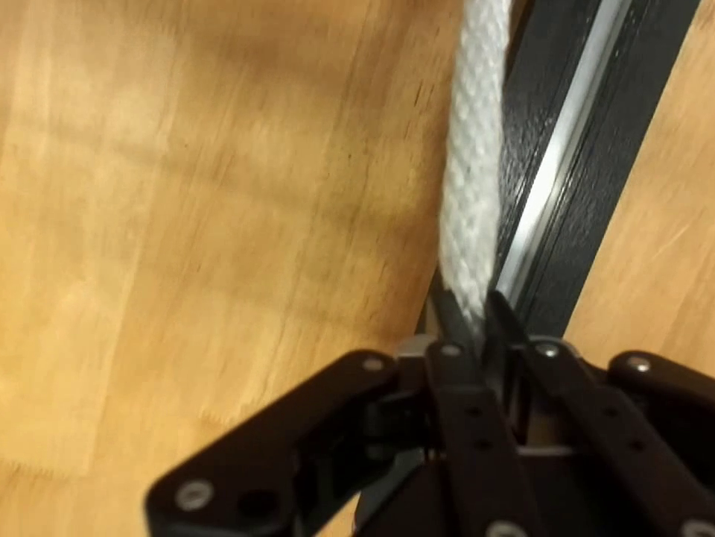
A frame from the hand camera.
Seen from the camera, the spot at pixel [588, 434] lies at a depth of nine centimetres.
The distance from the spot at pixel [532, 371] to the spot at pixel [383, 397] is three centimetres.
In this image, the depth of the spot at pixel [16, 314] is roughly thirty-one centimetres.
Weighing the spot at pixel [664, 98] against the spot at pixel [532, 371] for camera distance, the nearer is the spot at pixel [532, 371].
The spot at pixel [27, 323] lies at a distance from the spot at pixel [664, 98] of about thirty-seven centimetres.
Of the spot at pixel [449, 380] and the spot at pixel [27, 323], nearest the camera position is the spot at pixel [449, 380].
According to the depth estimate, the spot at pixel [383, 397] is twelve centimetres from the camera.
